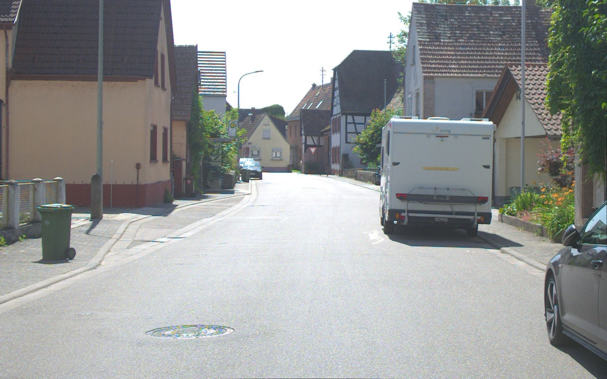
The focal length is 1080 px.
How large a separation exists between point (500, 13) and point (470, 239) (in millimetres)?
34564

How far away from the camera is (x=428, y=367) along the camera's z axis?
8402 mm

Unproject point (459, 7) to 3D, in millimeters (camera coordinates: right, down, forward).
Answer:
(8267, -9256, 56584)

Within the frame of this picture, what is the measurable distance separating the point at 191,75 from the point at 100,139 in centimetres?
1318

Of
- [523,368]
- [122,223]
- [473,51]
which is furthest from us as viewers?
[473,51]

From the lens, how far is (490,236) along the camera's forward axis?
25.4m

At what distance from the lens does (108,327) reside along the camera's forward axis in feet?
35.0

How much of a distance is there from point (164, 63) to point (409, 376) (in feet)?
99.3

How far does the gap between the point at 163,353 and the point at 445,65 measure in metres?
45.8

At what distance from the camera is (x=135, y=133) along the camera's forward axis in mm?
37114

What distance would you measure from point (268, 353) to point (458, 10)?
161 feet

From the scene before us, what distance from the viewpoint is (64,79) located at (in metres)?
36.9

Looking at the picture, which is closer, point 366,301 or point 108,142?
point 366,301

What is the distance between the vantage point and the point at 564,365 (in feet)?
28.1

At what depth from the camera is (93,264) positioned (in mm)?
17576

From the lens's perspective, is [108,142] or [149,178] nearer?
[108,142]

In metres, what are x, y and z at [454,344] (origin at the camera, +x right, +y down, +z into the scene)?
(1.34, 1.38, 9.51)

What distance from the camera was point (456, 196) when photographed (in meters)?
23.4

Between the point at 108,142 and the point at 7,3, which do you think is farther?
the point at 7,3

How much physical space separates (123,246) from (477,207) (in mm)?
7697

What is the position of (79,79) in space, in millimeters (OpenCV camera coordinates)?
(-7554, -3578, 36833)

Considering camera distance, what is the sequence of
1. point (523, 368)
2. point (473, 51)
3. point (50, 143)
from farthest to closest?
point (473, 51)
point (50, 143)
point (523, 368)

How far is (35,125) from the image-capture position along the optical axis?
3683 cm
